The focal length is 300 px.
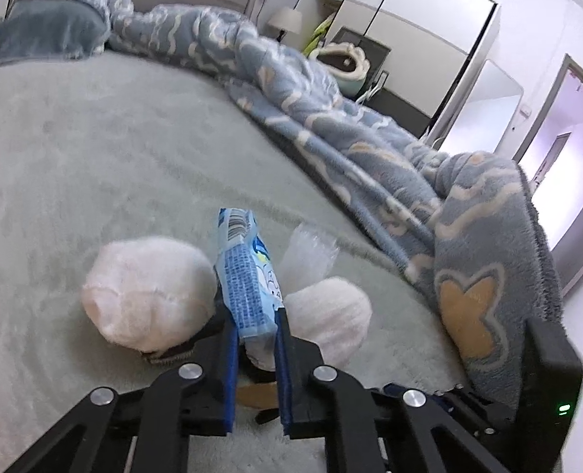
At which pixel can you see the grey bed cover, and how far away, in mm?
(91, 164), 252 mm

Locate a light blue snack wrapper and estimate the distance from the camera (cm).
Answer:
[247, 279], 12.0 cm

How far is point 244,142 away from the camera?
1.518 feet

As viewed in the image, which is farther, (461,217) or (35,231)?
(461,217)

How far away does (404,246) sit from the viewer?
371 millimetres

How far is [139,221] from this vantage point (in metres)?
0.229

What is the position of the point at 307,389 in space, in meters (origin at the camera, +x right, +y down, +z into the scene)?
(0.005, 0.043, 0.074)

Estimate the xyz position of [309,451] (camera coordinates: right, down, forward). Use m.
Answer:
(0.015, 0.132, 0.146)

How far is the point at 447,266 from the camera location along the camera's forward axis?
311 millimetres

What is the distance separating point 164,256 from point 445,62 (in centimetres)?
219.7

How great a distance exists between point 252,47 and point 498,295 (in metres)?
0.695

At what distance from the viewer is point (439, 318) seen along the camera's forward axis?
31.5 centimetres

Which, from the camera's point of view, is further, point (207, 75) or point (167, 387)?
point (207, 75)

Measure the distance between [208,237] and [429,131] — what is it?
6.692ft

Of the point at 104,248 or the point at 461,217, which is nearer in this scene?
the point at 104,248

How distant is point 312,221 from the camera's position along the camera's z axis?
0.343 m

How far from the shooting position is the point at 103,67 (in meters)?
0.511

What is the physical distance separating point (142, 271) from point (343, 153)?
1.333ft

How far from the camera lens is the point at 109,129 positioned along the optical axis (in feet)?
1.033
